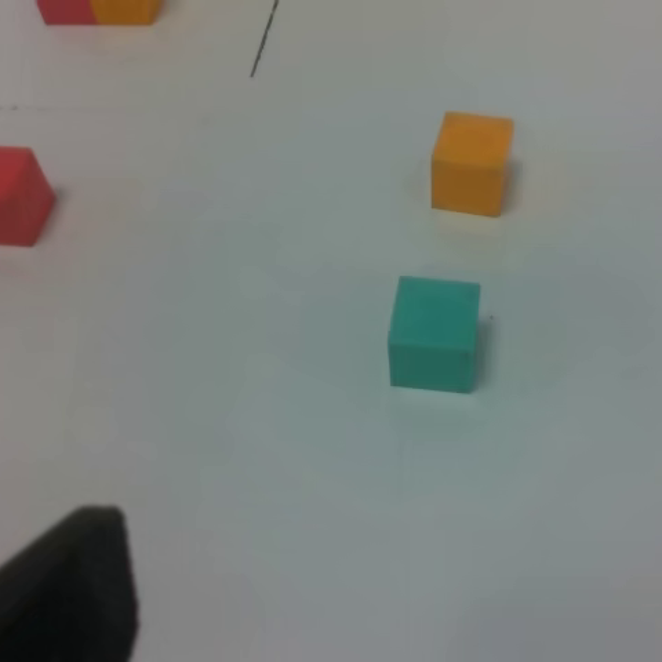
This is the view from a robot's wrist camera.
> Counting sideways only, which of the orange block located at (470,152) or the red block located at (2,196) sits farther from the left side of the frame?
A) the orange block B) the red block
A
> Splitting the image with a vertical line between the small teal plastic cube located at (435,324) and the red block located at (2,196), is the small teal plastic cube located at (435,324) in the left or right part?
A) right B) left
A
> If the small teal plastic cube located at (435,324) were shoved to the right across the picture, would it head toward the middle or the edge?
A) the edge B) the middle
A
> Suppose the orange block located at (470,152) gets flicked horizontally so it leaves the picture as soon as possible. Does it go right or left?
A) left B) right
B
